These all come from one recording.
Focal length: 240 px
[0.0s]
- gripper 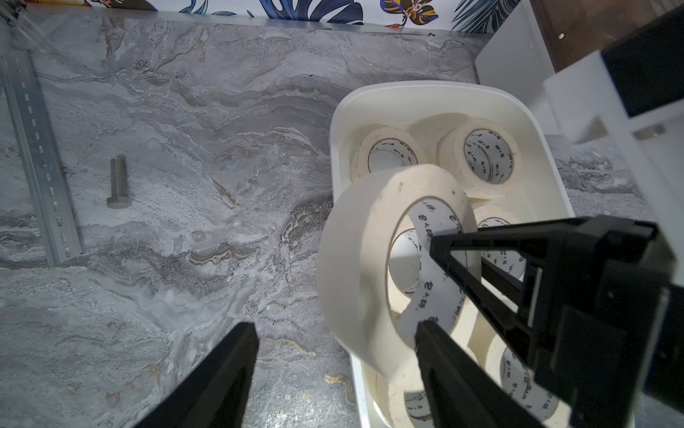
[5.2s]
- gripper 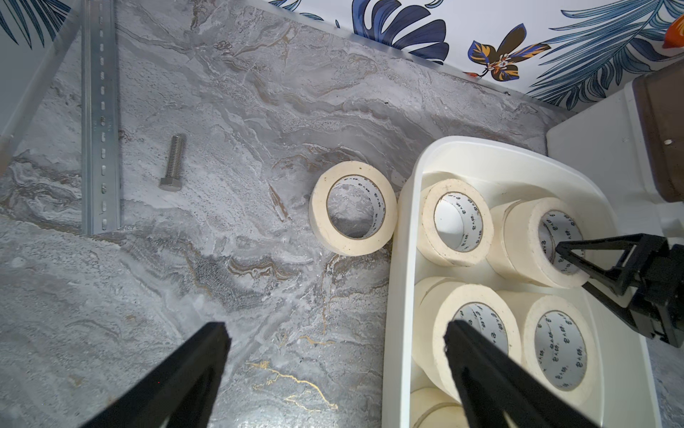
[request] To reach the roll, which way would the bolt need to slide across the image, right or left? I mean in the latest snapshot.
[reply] right
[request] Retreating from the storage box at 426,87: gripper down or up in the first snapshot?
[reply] down
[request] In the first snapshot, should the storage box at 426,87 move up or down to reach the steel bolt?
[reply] down
